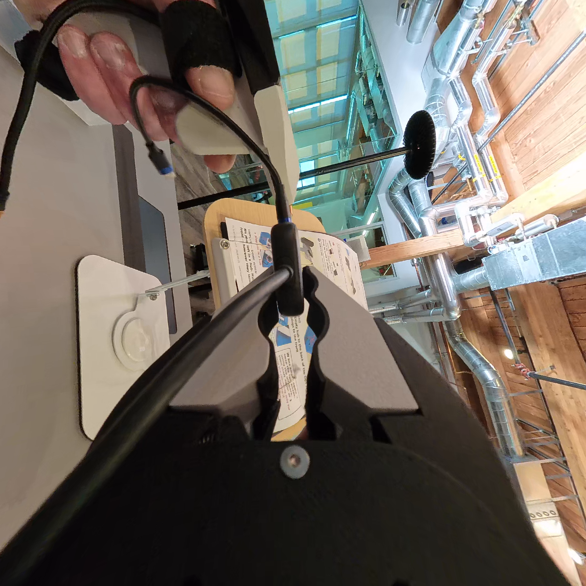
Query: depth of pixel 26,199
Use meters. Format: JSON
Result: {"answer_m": 0.26}
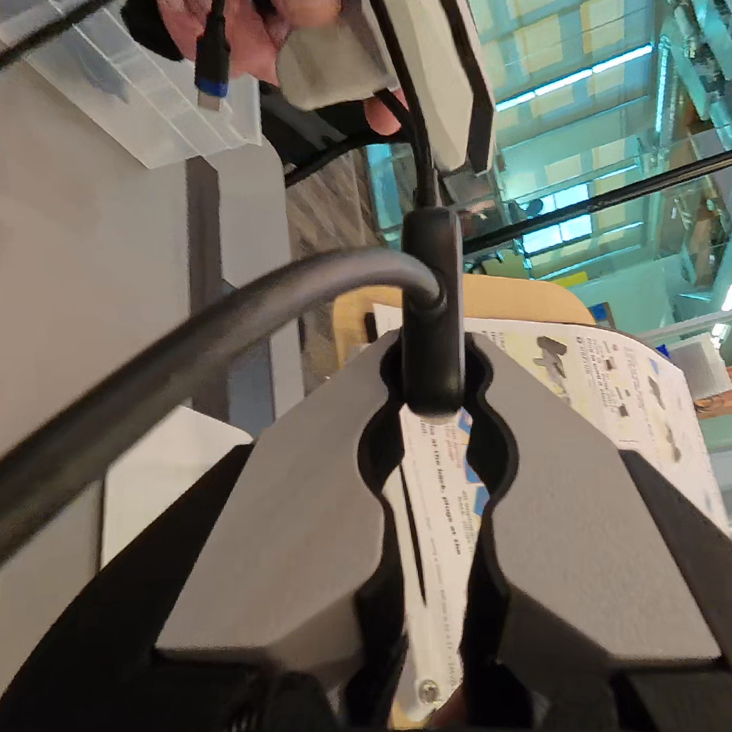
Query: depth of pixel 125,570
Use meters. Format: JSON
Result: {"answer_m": 0.08}
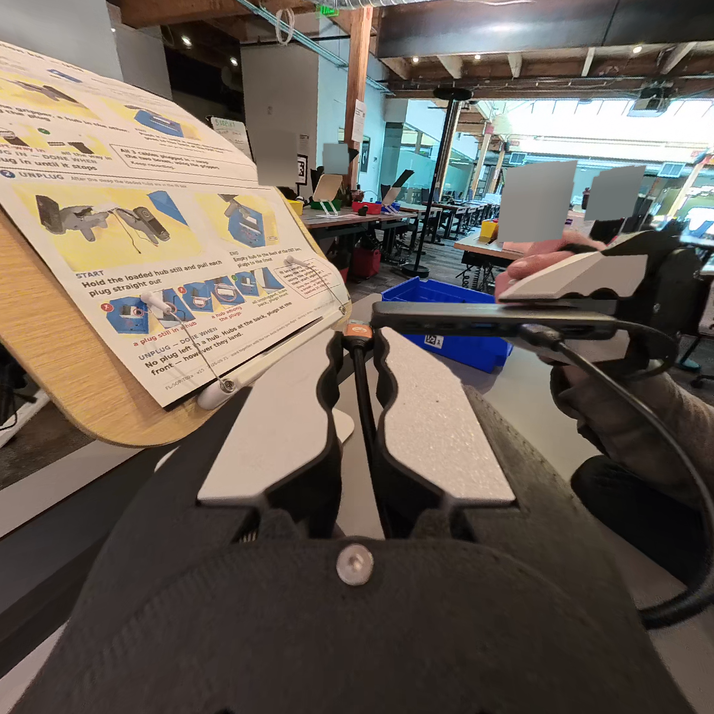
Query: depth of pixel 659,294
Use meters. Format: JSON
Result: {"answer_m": 0.19}
